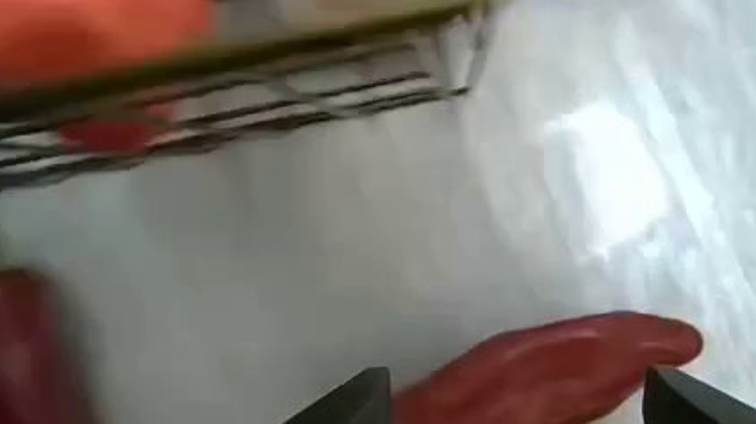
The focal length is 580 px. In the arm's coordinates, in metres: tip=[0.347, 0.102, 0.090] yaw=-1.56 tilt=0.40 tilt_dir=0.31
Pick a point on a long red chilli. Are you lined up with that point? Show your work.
Long red chilli: pixel (548, 385)
Where the gripper would land: (525, 362)
Error right in the image ≈ 0.007 m
Error up in the image ≈ -0.006 m
Image right, in the arm's axes = (cos(yaw), sin(yaw)) = (cos(-1.56), sin(-1.56)) = (0.011, -1.000)
Image up, in the arm's axes = (-sin(yaw), cos(yaw)) = (1.000, 0.011)
Move = error right × image right + error up × image up = 0.007 × (0.011, -1.000) + (-0.006) × (1.000, 0.011) = (-0.006, -0.007) m
Goal = tip + move = (0.347, 0.102) + (-0.006, -0.007) = (0.341, 0.095) m
Length of the move = √((-0.006)² + (-0.007)²) = 0.009 m
Lined up (within 0.02 m)? 0.009 < 0.02, so yes
